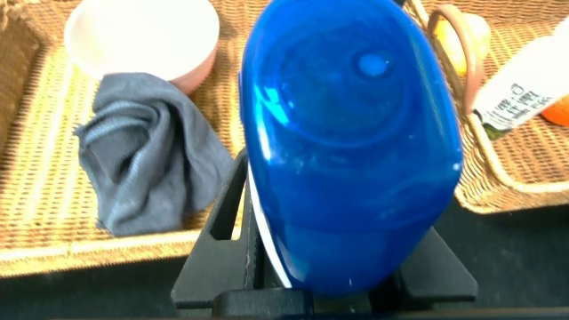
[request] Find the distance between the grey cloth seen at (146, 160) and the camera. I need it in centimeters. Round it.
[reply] 24 cm
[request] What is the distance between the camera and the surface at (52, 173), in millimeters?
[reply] 299 mm
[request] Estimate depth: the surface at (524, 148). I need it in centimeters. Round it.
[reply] 35 cm
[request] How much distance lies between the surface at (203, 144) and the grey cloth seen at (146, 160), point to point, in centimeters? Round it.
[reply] 6 cm
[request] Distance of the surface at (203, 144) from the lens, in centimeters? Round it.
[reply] 29 cm
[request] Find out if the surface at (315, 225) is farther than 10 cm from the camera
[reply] nope
